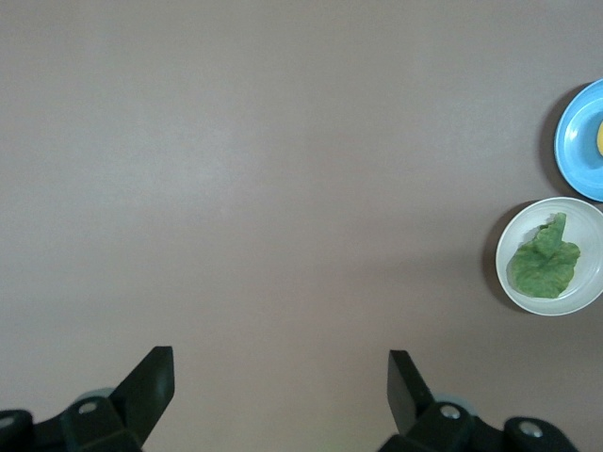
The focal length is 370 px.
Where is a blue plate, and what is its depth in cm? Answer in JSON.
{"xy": [575, 141], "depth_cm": 58.4}
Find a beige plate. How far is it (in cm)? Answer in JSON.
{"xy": [505, 282], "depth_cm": 60.1}
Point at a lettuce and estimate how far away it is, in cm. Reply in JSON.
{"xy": [545, 266], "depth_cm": 60.4}
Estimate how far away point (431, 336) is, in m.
0.636
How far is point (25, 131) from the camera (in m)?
0.600
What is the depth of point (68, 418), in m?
0.103
